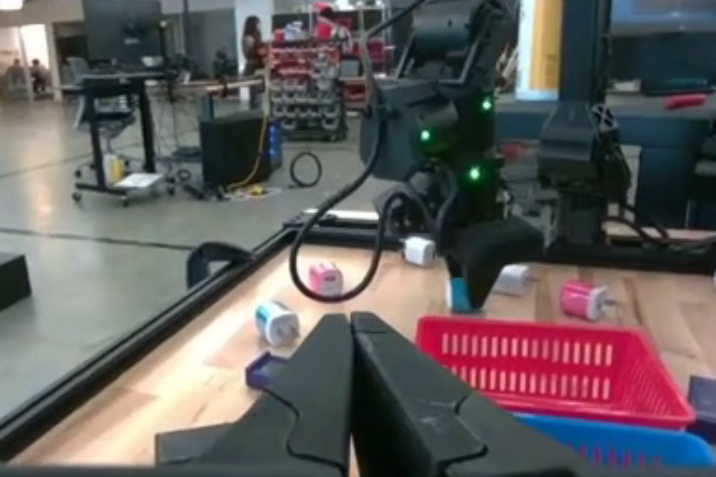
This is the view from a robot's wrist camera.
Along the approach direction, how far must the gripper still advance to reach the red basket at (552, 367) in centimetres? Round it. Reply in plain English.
Around 28 centimeters forward.
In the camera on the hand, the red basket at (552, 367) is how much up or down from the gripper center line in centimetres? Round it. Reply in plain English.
Around 19 centimeters down, I think.
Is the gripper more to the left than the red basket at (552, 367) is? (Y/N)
Y
